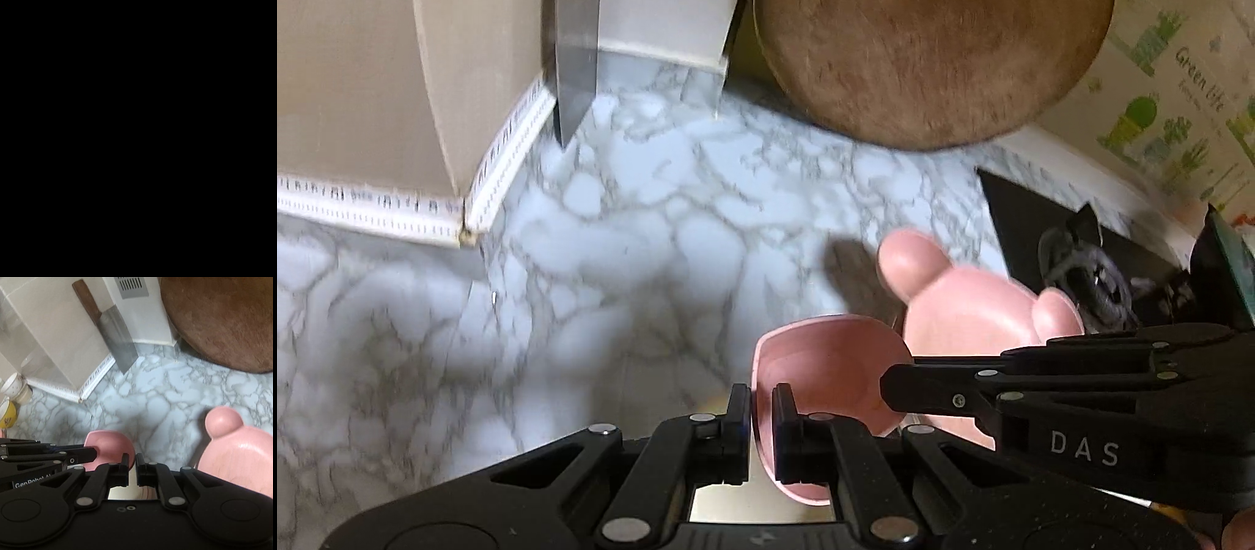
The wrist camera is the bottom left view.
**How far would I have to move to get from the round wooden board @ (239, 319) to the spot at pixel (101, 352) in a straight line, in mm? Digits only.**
356

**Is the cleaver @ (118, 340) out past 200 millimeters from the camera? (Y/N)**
Y

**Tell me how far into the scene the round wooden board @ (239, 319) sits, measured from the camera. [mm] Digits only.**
236

